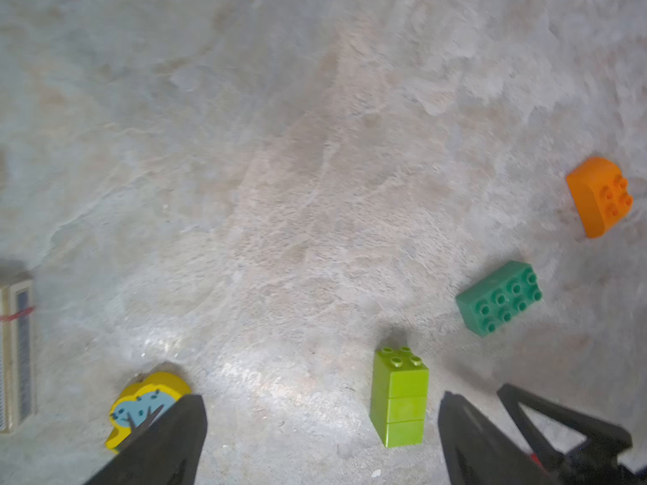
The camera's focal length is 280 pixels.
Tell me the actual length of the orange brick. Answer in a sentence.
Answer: I make the orange brick about 2.3 in.
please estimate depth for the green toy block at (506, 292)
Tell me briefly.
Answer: 9.2 in or so.
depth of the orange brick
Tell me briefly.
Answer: 9.5 in.
